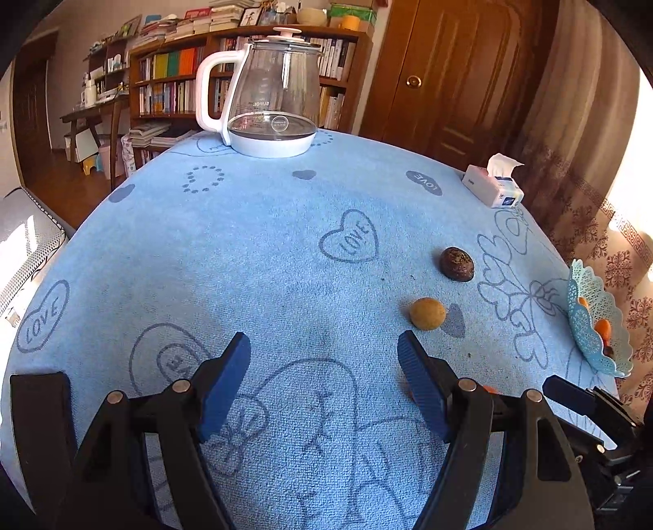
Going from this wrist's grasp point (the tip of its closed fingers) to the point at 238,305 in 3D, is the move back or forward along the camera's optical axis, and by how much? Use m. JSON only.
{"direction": "forward", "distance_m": 0.041}

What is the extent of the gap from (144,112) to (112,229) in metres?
1.87

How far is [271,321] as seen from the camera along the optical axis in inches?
6.67

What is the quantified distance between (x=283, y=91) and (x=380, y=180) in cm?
19.6

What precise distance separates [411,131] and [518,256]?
1099 millimetres

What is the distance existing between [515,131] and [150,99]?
229.9 cm

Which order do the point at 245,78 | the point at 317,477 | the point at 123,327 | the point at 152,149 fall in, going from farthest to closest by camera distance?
1. the point at 152,149
2. the point at 245,78
3. the point at 123,327
4. the point at 317,477

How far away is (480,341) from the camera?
0.622ft

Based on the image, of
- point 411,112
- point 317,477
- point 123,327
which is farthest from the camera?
point 411,112

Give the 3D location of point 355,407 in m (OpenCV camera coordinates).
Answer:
(0.020, 0.086, 0.138)

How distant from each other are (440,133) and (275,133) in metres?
1.15

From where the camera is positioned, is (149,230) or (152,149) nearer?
(149,230)

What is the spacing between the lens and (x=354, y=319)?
7.25 inches

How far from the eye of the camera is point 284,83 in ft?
0.94

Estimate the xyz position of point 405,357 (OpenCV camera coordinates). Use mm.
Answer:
(37, 41, 105)

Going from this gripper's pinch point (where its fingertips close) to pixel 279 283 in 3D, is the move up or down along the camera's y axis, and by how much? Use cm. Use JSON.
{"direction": "up", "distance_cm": 2.3}

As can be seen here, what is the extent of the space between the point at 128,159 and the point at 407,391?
2251 millimetres

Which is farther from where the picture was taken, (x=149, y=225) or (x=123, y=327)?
(x=149, y=225)

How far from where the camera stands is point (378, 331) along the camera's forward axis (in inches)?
7.13

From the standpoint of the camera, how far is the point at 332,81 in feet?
2.93

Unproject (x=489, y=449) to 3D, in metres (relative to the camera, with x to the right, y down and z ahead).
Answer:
(0.123, 0.134, 0.118)

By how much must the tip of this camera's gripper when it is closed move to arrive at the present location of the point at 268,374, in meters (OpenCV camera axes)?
(-0.034, 0.031, 0.013)

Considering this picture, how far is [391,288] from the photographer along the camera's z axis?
8.38 inches

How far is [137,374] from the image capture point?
11.5cm

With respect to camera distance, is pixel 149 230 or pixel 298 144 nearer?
pixel 149 230

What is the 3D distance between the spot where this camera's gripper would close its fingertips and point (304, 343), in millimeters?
39

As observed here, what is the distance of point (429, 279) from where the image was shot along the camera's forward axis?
0.759 feet
